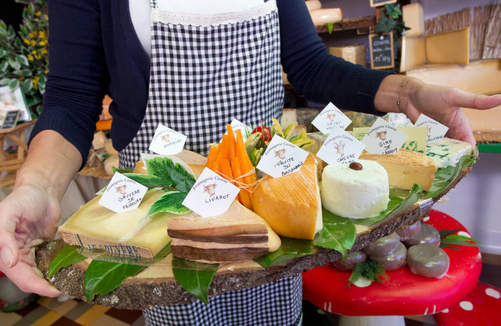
- measured depth of the pale yellow cheese wedge at 406,169: 690 mm.
- the wedge of hard cheese at 118,228 range from camera: 602 mm.
- distance camera to the round wood slab platter at 225,277: 524 mm.
- the wedge of hard cheese at 118,228–the soft white cheese at 355,190 distance: 368 mm.
